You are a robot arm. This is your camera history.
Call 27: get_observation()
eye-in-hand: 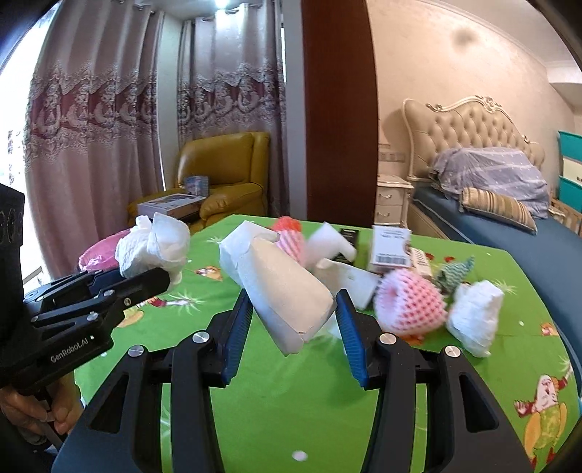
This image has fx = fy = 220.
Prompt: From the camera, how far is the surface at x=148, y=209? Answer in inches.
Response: 45.5 inches

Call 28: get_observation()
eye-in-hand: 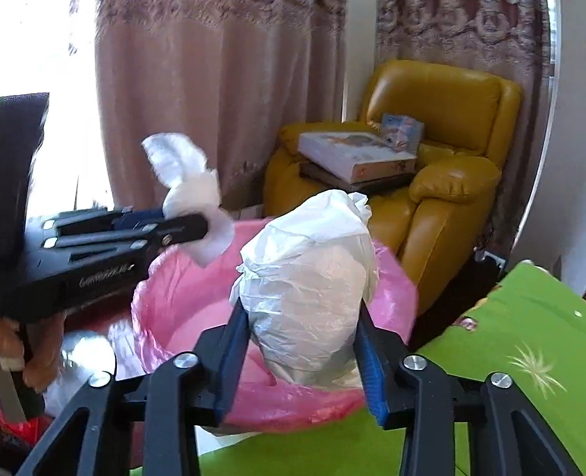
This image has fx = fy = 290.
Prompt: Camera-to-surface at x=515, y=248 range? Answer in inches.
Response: 48.5 inches

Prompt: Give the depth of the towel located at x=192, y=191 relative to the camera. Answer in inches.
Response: 8.0 inches

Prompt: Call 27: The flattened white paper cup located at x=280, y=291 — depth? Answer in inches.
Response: 4.3 inches

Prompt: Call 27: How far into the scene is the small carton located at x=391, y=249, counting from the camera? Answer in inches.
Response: 10.0 inches

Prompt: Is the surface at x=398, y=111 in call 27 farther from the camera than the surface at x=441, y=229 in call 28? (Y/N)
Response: Y

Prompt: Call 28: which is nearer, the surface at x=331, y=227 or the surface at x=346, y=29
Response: the surface at x=331, y=227

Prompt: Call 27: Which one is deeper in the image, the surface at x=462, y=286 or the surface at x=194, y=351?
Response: the surface at x=462, y=286

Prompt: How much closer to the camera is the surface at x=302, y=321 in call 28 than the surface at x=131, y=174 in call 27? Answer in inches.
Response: 49.7 inches

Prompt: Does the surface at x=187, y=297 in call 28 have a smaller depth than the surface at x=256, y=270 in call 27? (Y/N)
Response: N

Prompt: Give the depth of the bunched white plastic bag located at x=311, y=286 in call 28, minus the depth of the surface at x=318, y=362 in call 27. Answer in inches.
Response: -4.5 inches

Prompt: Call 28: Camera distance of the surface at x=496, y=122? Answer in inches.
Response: 40.6 inches

